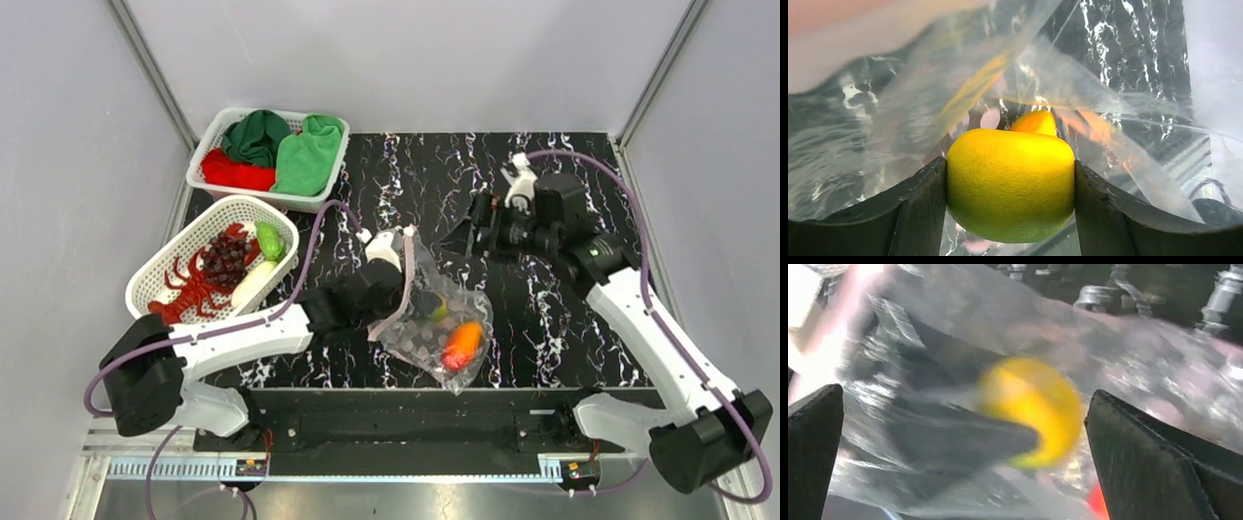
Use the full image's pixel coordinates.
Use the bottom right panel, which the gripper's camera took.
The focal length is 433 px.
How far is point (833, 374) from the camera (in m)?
0.185
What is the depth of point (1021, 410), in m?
0.251
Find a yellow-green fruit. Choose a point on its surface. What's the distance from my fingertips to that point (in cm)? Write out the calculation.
Where the fingertips would meet: pixel (959, 395), depth ≈ 14.9 cm
Yellow-green fruit: pixel (1033, 411), depth ≈ 25.3 cm
Forward = object depth − fingertip depth = 25.3 − 14.9 = 10.4 cm
Right of the fingertips ≈ 4.1 cm
Down from the fingertips ≈ 2.3 cm
Distance = √(forward² + right² + down²) = √(10.4² + 4.1² + 2.3²) = 11.4 cm
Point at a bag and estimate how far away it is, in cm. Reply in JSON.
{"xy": [939, 324], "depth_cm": 20.0}
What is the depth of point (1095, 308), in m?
0.385
